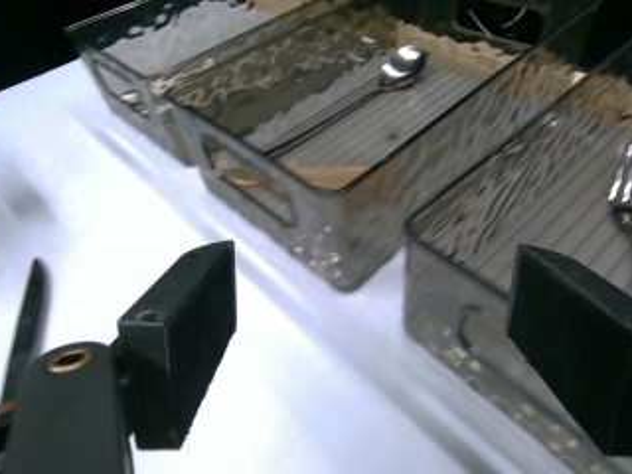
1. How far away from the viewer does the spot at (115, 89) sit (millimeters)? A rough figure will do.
359 mm
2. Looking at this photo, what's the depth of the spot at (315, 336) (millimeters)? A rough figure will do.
224 mm
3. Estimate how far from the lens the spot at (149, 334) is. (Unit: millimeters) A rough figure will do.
66 mm
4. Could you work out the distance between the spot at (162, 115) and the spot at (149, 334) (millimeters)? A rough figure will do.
277 mm
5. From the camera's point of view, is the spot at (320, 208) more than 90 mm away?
Yes
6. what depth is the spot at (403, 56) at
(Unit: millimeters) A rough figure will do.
360 mm
